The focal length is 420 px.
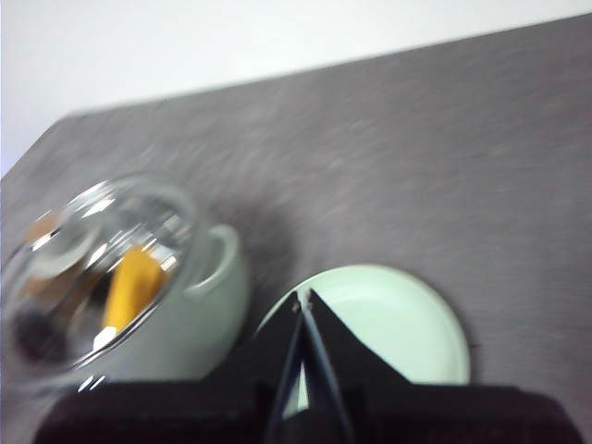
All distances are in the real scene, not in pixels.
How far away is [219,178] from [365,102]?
0.26m

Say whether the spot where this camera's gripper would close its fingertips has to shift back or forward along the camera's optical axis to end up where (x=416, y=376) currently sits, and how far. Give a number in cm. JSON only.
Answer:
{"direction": "forward", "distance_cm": 23.5}

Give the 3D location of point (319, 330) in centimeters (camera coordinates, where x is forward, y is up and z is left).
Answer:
(10.1, -2.7, -0.4)

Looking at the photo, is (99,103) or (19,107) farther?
(19,107)

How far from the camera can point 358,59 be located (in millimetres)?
763

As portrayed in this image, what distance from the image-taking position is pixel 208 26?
2.579 feet

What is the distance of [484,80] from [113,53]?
2.440 ft

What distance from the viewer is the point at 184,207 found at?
43.4cm

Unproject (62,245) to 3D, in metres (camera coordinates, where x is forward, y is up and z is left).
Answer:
(0.396, -0.024, 0.227)

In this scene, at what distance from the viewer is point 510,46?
625 millimetres

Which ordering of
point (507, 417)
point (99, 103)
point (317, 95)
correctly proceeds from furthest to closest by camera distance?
point (99, 103)
point (317, 95)
point (507, 417)

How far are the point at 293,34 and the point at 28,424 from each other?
0.71 m

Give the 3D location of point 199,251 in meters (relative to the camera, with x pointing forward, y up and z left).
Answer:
(0.386, -0.028, 0.096)

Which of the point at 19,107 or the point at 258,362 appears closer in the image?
the point at 258,362

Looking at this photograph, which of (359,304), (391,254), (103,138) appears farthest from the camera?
(103,138)

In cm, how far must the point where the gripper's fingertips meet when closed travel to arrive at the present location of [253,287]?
37.8

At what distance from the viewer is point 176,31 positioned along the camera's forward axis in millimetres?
813

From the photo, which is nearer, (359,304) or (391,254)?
(359,304)

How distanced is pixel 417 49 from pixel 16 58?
90.9 cm

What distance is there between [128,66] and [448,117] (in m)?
0.70

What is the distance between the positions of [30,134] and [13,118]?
6.1cm

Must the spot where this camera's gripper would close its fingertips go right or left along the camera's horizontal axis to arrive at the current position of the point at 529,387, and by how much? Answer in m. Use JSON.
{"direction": "right", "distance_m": 0.182}

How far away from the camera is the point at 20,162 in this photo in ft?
3.28

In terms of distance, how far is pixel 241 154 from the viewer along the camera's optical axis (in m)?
0.69

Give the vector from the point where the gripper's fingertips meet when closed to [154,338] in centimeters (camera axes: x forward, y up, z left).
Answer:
(21.8, -7.3, 12.5)

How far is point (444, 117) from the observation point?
57.5cm

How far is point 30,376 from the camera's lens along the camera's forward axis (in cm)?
35.2
